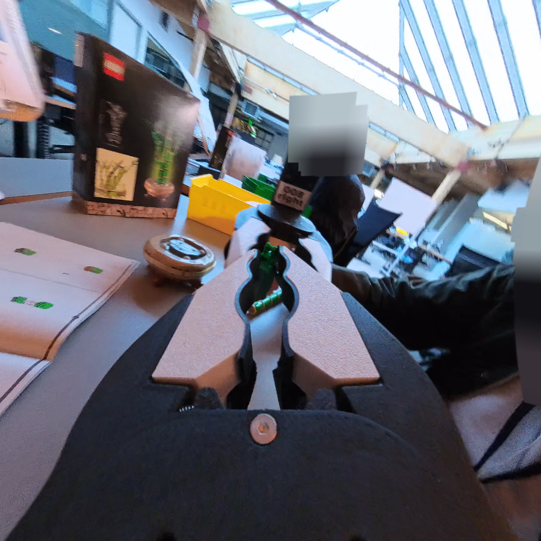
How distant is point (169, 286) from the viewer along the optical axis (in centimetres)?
33.7

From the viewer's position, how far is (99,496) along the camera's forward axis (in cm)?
4.1

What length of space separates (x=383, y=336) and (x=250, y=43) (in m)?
6.75

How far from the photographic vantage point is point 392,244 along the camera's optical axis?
15.571 feet

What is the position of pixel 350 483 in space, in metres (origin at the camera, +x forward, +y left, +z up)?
(0.043, -0.015, -0.040)

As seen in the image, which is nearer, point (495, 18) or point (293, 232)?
point (293, 232)

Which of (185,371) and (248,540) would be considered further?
(185,371)

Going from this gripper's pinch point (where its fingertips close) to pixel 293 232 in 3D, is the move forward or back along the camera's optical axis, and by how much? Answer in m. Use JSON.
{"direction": "forward", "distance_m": 0.100}

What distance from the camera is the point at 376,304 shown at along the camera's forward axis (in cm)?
41.1

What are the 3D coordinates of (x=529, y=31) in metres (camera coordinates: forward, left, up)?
(3.841, -4.385, 4.042)

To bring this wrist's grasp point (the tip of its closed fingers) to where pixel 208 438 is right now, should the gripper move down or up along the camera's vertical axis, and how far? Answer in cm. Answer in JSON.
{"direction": "down", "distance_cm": 5.0}

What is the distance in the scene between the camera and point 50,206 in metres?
0.39

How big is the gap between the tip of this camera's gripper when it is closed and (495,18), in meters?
6.93

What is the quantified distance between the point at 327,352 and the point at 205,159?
1.57 meters

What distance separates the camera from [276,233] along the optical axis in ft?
0.84

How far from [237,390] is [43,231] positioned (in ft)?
1.17

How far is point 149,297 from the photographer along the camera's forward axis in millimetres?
301

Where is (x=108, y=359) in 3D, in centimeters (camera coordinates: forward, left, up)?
(21.1, 15.1, -8.3)

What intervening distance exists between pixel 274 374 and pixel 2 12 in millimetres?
581

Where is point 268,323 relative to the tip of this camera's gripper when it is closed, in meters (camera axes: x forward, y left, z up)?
(0.212, 0.002, -0.099)

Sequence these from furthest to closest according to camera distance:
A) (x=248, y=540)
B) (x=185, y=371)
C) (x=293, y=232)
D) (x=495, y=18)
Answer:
(x=495, y=18), (x=293, y=232), (x=185, y=371), (x=248, y=540)

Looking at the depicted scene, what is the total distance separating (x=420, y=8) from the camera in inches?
175.93

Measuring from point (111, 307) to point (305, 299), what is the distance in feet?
0.87

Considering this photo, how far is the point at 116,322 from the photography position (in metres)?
0.25

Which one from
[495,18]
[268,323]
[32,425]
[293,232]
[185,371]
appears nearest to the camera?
[185,371]

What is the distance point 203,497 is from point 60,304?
272 millimetres

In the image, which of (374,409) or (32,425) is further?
(32,425)
